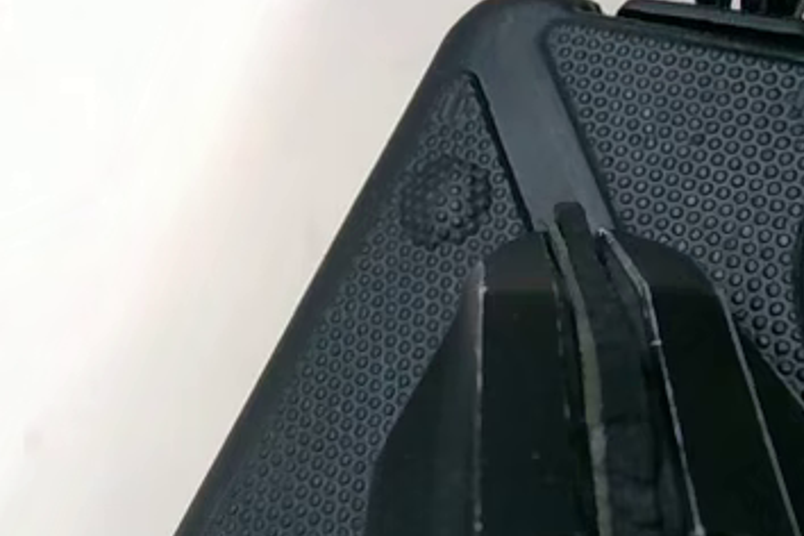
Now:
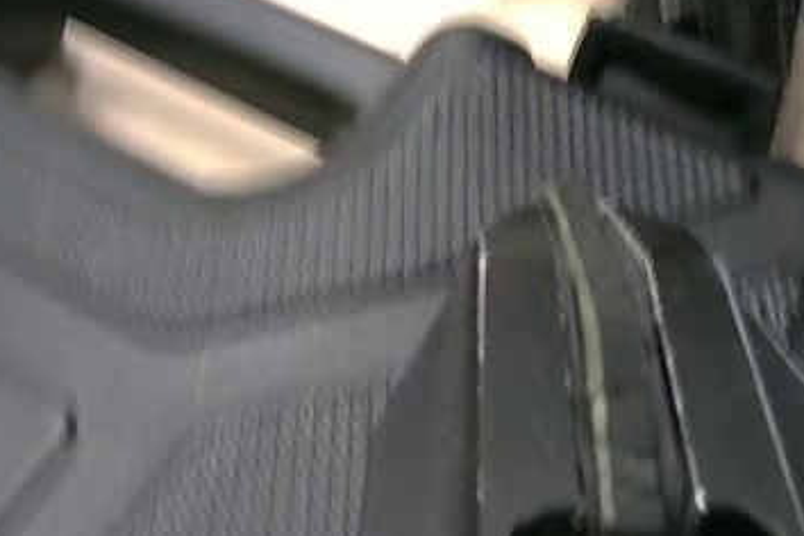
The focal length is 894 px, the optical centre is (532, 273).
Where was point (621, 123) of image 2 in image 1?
moved
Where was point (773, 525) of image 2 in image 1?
on the gripper
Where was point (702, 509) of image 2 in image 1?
on the gripper
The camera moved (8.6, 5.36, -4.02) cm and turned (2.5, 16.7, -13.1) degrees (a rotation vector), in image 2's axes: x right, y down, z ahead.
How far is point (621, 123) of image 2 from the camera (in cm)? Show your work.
In image 1: it moved, so can't triangulate
Estimated depth ≈ 12.1 cm
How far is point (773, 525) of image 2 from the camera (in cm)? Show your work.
In image 1: it moves with the camera, so can't triangulate
Estimated depth ≈ 5.6 cm
